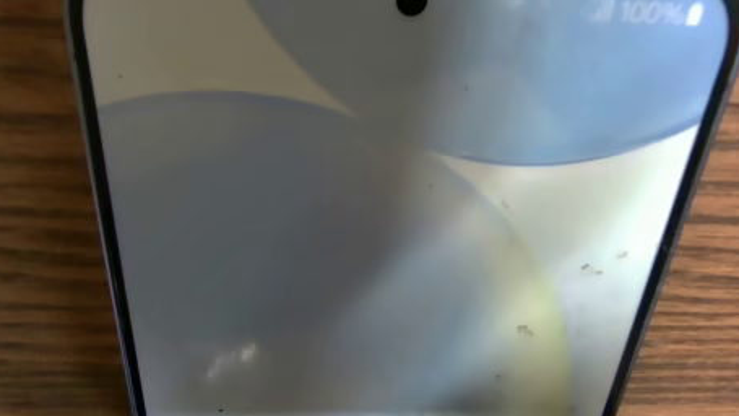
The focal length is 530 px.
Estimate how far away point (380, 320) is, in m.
0.076
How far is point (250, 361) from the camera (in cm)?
7.8
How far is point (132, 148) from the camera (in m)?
0.065
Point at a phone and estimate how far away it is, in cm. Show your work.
Location: (363, 312)
Opposite edges: (112, 279), (660, 279)
Size in the image = 660 - 112 = 548 px
Physical size ≈ 7.6 cm
Depth = focal length × physical size / size in the image = 530 × 7.6 / 548 = 7.4 cm
